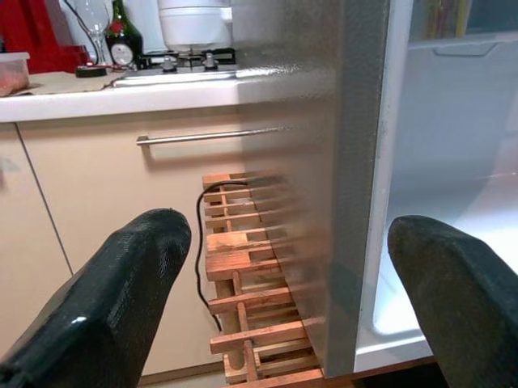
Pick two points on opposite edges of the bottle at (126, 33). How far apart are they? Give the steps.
Real span: about 8.5 cm
Endpoints: (106, 33), (140, 33)
Span in the image = 140 - 106 = 34 px
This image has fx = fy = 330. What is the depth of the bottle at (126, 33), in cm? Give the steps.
Depth = focal length * real span / span in the image = 330 * 8.5 / 34 = 82.5 cm
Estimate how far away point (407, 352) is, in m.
0.253
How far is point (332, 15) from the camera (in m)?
0.157
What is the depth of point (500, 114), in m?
0.431
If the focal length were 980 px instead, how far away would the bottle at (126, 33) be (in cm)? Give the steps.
Depth = focal length * real span / span in the image = 980 * 8.5 / 34 = 245.0 cm
